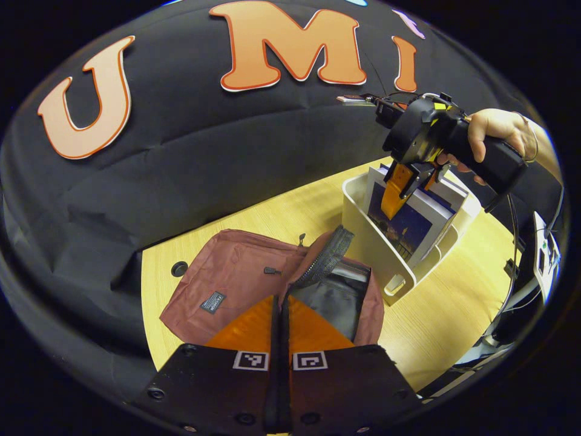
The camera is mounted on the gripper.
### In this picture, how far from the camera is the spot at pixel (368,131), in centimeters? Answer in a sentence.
The distance from the camera to the spot at pixel (368,131) is 51.2 cm.

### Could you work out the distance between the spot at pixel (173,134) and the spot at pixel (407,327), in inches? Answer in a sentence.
The spot at pixel (173,134) and the spot at pixel (407,327) are 25.0 in apart.

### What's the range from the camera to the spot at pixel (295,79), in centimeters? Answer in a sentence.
The spot at pixel (295,79) is at a depth of 31.2 cm.

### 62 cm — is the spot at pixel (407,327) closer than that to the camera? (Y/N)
Y

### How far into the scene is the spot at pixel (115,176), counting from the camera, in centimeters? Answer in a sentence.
The depth of the spot at pixel (115,176) is 27.8 cm.

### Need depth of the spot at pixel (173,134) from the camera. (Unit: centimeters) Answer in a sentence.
From the viewpoint of this photo, the spot at pixel (173,134) is 28.9 cm away.

